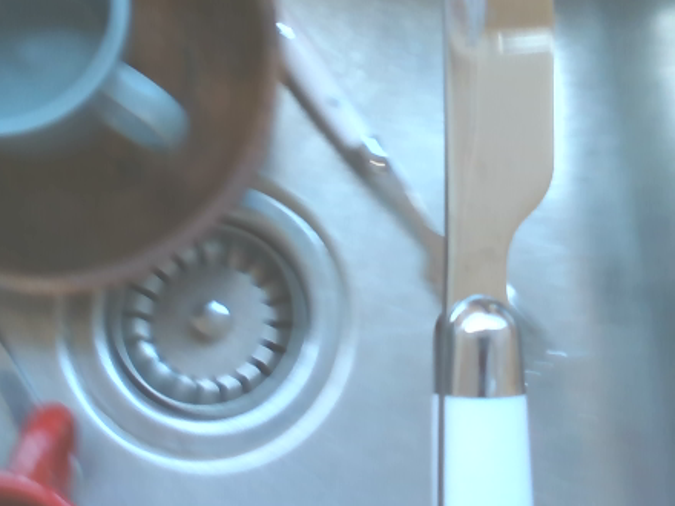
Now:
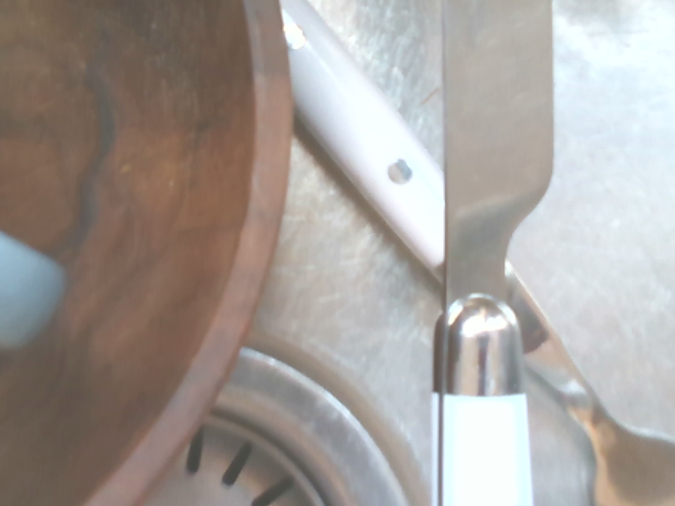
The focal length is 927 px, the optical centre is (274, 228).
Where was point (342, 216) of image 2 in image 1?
[307, 127]
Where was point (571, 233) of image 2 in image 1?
[421, 141]
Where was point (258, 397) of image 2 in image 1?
[259, 214]
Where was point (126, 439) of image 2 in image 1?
[205, 201]
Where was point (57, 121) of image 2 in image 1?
[167, 68]
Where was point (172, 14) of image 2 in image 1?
[229, 18]
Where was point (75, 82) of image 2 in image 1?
[177, 49]
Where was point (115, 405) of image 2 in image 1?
[196, 196]
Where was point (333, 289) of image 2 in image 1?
[300, 162]
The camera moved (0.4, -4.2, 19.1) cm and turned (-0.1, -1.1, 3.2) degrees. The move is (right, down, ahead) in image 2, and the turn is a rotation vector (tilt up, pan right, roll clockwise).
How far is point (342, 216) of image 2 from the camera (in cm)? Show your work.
In image 1: (307, 127)
Lens distortion: small
With the camera's turn undone = (307, 127) rotated by (0.1, 1.1, -3.2) degrees = (319, 123)
Disparity in y = 123 - 216 = -93 px
Pixels from centre = 123 - 228 = -105 px
Depth = (focal length * move down - pixels from centre * move ahead) / disparity = (927 * (-4.2) - (-105) * 19.1) / (-93) = (-3893.4 - (-2005.5)) / (-93) = -1887.9 / (-93) = 20.3 cm
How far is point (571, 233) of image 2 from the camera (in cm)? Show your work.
In image 1: (421, 141)
Lens distortion: small
With the camera's turn undone = (421, 141) rotated by (0.1, 1.1, -3.2) degrees = (434, 130)
Disparity in x = 434 - 571 = -137 px
Pixels from centre = 434 - 274 = 160 px
Depth = (focal length * move right - pixels from centre * move ahead) / disparity = (927 * 0.4 - 160 * 19.1) / (-137) = (370.8 - 3056) / (-137) = -2685.2 / (-137) = 19.6 cm
